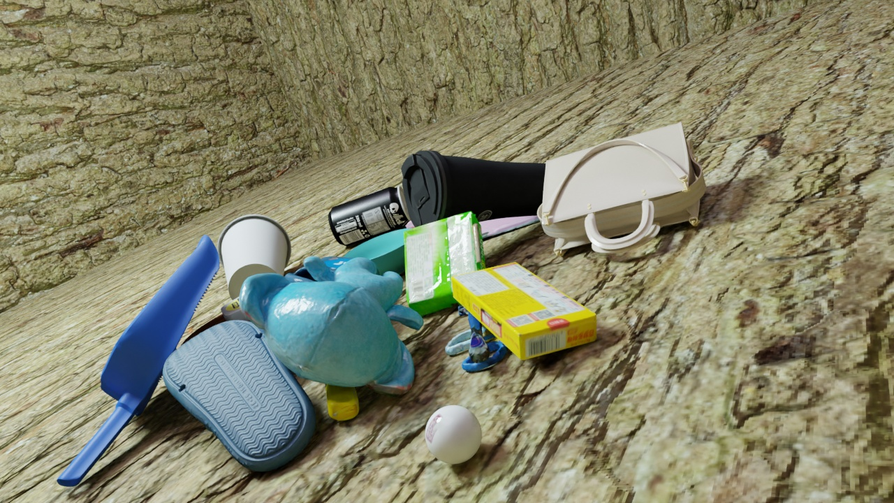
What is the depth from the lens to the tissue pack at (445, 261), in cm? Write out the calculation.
Edge pixels: (444, 218), (444, 309)
Real size parallel to the image plane ≈ 10.6 cm
Apparent size = 309 - 218 = 91 px
Focal length ≈ 640 px
Distance from the camera = focal length · real size / apparent size = 640 · 10.6 / 91 = 74.5 cm
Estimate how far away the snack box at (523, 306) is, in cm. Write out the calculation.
Edge pixels: (464, 273), (576, 346)
Real size parallel to the image plane ≈ 12.5 cm
Apparent size = √((576 - 464)² + (346 - 273)²) = 134 px
Distance from the camera = focal length · real size / apparent size = 640 · 12.5 / 134 = 59.7 cm
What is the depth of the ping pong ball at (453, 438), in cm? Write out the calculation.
Edge pixels: (453, 405), (453, 464)
Real size parallel to the image plane ≈ 4.2 cm
Apparent size = 464 - 405 = 59 px
Distance from the camera = focal length · real size / apparent size = 640 · 4.2 / 59 = 45.6 cm
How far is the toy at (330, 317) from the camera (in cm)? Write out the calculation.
Edge pixels: (247, 317), (421, 317)
Real size parallel to the image plane ≈ 17.2 cm
Apparent size = 421 - 247 = 174 px
Distance from the camera = focal length · real size / apparent size = 640 · 17.2 / 174 = 63.3 cm
